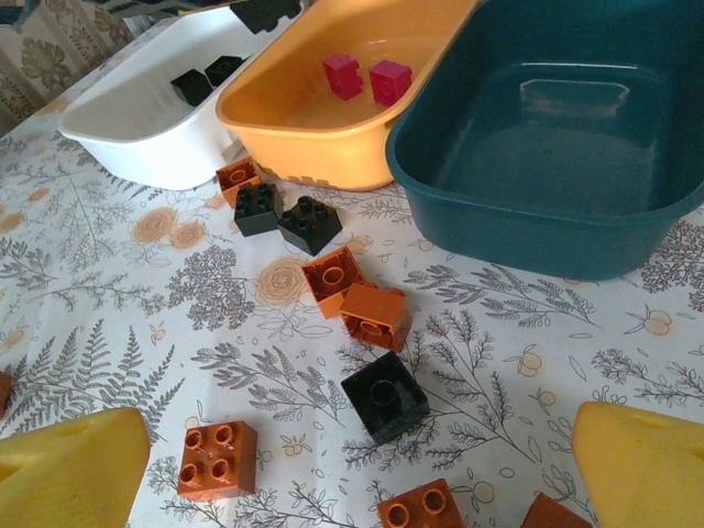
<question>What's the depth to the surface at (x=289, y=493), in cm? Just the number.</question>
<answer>21</answer>
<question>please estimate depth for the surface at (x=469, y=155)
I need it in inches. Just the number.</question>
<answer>13</answer>
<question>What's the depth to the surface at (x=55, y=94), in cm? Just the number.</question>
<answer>66</answer>
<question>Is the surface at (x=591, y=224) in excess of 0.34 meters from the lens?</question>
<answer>No.</answer>
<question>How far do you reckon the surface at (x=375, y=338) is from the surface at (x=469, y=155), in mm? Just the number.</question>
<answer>164</answer>
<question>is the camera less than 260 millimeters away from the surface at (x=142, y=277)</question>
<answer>No.</answer>
